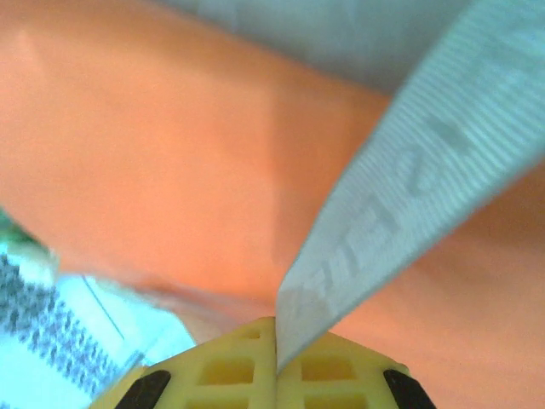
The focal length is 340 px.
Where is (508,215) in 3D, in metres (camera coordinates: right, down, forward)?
(0.072, 0.002, 0.101)

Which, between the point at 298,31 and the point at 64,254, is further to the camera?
the point at 64,254

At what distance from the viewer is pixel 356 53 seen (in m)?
0.098

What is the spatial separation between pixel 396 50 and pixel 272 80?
0.116 feet

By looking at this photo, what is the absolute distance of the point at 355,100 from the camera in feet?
0.319

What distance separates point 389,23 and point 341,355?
84 mm

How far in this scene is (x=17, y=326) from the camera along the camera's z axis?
1.431 feet

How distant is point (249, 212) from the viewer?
128mm

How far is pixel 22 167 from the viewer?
0.145 m

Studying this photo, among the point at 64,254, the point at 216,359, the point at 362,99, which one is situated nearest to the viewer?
the point at 216,359

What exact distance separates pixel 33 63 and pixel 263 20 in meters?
0.079

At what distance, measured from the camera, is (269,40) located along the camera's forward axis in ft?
0.358

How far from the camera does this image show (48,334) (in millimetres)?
487

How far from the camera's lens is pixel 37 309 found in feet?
1.487

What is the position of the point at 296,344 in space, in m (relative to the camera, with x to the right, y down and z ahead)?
(0.005, 0.029, 0.072)

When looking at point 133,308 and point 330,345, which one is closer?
point 330,345
